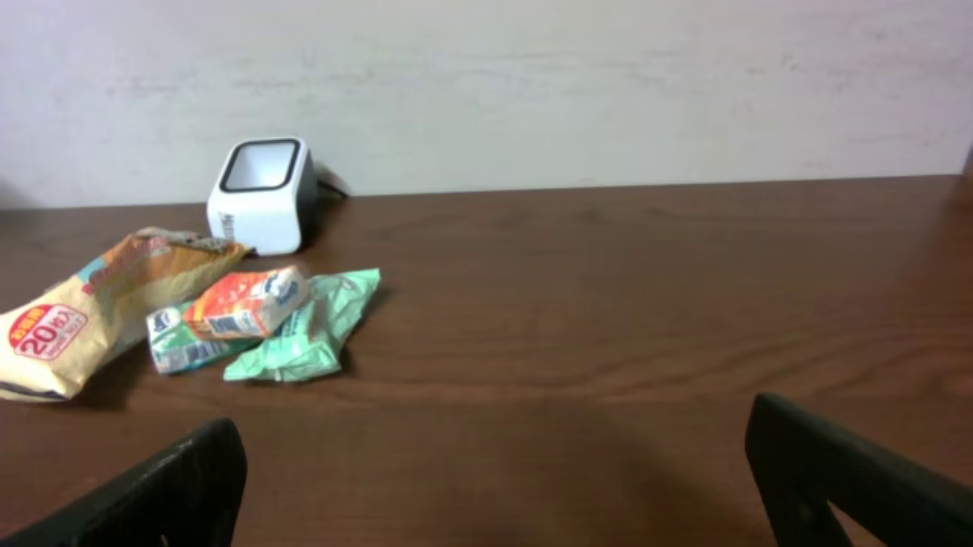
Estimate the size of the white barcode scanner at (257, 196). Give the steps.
Physical size ~ 10.3 cm
Edges: (210, 196), (316, 196)
Size in pixels = 316 - 210 = 106 px
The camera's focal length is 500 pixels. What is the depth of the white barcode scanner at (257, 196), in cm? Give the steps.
Depth = focal length * physical size / size in pixels = 500 * 10.3 / 106 = 48.6 cm
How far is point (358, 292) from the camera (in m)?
0.385
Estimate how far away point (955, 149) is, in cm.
56.8
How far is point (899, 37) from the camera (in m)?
0.508
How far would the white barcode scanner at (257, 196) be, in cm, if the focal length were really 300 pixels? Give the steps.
Depth = focal length * physical size / size in pixels = 300 * 10.3 / 106 = 29.2 cm
